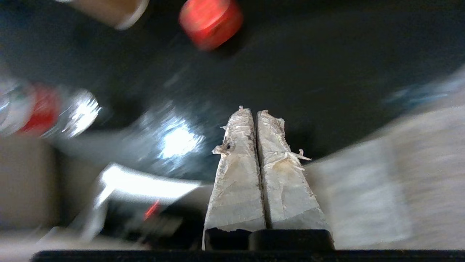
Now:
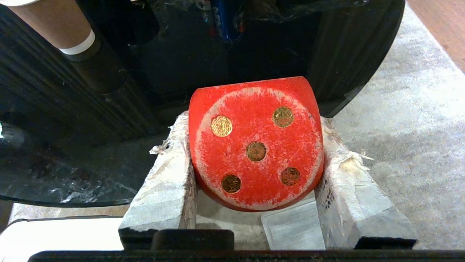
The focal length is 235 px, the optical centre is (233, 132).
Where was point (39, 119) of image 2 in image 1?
[115, 116]
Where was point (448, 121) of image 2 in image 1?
out of view
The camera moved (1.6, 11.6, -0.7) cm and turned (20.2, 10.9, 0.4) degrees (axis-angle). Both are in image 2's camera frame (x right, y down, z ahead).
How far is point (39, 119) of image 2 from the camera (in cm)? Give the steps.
In image 1: (115, 116)
Lens distortion: small
Corrected for the turn = (115, 116) rotated by (-20.2, -10.9, -0.4) degrees = (45, 206)
Disparity in y = 206 − 119 = 87 px
Pixels from centre = 206 − 132 = 74 px
Depth = (focal length × move down − pixels from centre × move ahead) / disparity = (235 × 11.6 − 74 × (-0.7)) / 87 = (2726 − (-51.8)) / 87 = 2777.8 / 87 = 31.9 cm
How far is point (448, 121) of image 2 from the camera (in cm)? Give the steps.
In image 1: out of view, so can't triangulate
Depth by eye ≈ 70.8 cm
